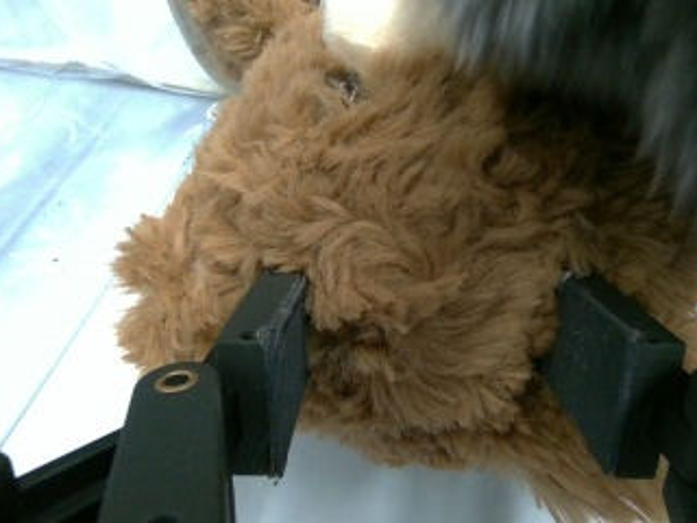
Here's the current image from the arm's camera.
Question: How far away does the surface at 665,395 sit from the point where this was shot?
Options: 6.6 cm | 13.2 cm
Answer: 6.6 cm

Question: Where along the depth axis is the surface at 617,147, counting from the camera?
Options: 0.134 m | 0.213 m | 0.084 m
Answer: 0.084 m

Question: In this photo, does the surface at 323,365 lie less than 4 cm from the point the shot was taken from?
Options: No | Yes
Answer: No

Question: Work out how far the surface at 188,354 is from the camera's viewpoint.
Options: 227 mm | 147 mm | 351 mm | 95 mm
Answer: 95 mm

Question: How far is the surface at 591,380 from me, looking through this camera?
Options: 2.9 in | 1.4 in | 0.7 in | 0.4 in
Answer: 2.9 in

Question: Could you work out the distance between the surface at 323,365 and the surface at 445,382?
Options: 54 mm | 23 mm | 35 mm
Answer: 23 mm

